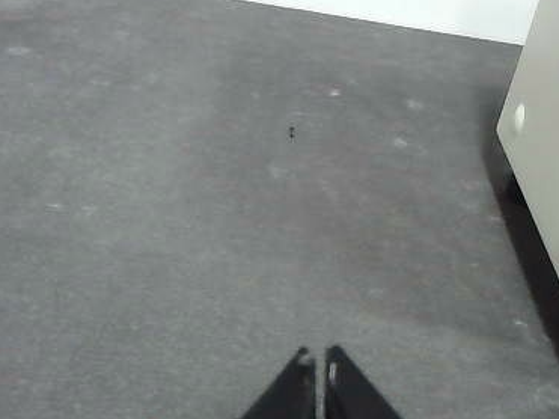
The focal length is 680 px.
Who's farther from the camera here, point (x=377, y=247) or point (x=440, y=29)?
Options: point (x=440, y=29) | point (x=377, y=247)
point (x=440, y=29)
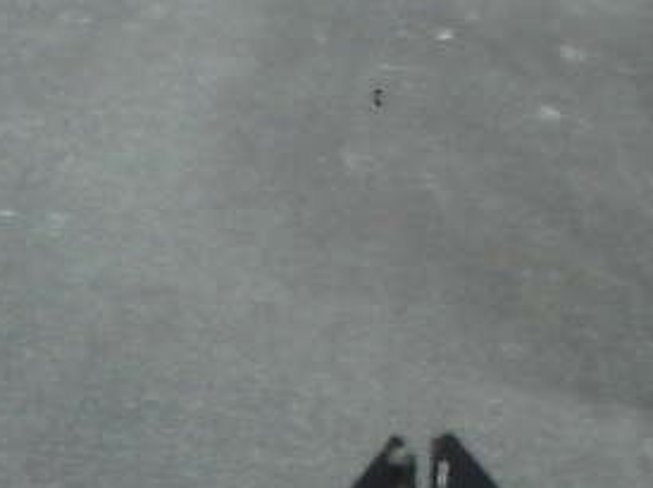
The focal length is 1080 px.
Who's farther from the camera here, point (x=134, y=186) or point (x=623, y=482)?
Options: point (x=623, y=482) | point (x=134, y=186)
point (x=134, y=186)
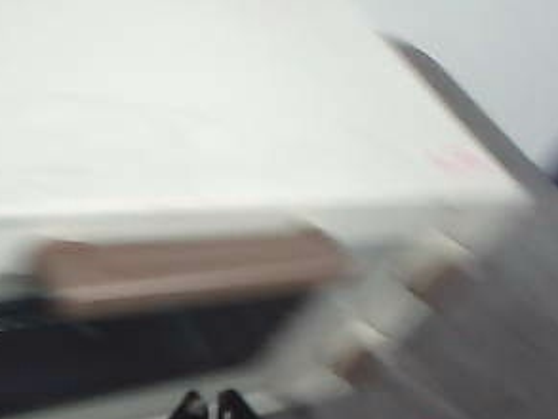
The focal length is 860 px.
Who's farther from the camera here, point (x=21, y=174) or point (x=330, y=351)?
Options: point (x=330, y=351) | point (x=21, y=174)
point (x=330, y=351)
